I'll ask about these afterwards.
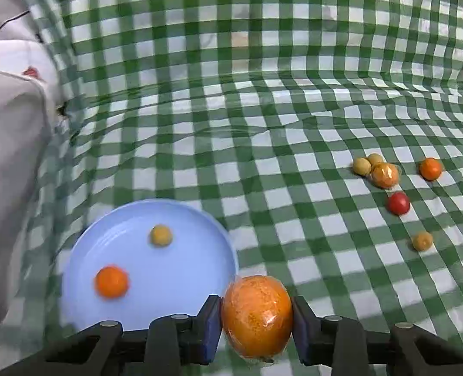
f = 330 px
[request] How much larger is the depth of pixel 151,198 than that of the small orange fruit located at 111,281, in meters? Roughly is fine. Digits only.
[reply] 0.11
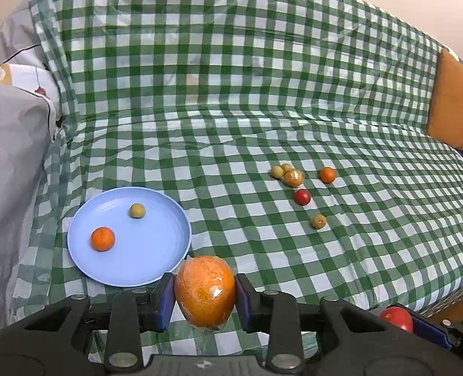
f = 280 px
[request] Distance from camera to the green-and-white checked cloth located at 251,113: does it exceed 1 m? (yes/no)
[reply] no
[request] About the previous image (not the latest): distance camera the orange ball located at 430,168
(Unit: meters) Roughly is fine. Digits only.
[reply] 0.45
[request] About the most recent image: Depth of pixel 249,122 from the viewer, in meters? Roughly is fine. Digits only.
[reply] 0.71
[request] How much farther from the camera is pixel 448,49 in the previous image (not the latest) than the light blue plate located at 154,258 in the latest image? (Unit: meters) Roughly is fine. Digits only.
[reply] 0.21
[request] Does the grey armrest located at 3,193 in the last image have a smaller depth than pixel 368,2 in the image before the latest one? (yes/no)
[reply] yes
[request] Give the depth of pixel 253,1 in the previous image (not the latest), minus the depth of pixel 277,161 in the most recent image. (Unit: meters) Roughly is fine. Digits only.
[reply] -0.10
